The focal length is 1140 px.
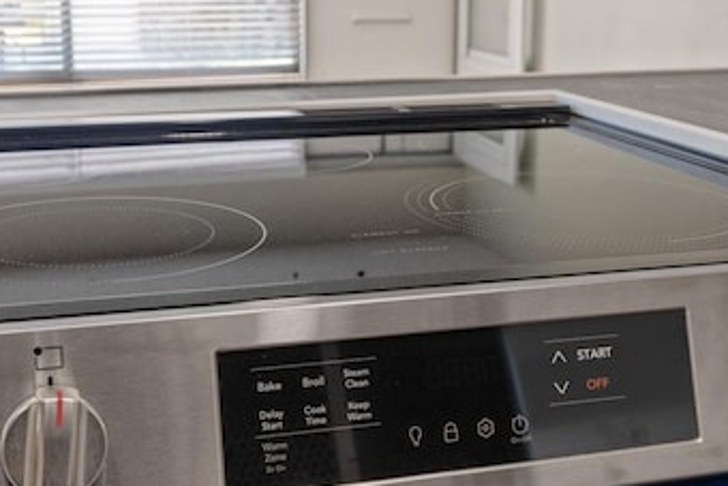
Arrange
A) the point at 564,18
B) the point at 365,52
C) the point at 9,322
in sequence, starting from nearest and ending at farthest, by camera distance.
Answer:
the point at 9,322
the point at 564,18
the point at 365,52

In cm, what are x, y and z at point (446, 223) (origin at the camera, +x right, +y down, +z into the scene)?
(6, -1, 82)

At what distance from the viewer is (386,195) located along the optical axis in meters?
0.92

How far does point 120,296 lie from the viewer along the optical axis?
63 cm

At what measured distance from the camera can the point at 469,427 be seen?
649 millimetres

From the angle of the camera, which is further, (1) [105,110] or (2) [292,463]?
(1) [105,110]

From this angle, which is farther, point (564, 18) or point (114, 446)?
point (564, 18)

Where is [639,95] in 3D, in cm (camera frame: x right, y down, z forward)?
(32, -17, 133)

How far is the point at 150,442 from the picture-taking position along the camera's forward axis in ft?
1.96

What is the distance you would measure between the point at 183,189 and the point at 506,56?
385 centimetres

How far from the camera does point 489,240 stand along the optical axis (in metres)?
0.77

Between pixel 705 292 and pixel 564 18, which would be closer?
pixel 705 292

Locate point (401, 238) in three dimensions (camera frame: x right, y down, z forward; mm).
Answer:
(25, -3, 779)

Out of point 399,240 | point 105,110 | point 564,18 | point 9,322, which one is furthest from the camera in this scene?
point 564,18

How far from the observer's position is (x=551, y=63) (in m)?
4.35

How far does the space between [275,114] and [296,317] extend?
60 centimetres

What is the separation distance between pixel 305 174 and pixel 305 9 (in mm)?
4144

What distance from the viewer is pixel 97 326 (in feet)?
1.92

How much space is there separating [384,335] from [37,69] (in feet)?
14.8

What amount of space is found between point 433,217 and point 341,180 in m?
0.15

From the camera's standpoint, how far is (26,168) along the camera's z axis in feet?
3.27

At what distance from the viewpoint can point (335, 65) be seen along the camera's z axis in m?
5.13

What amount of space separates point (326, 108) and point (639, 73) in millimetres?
532
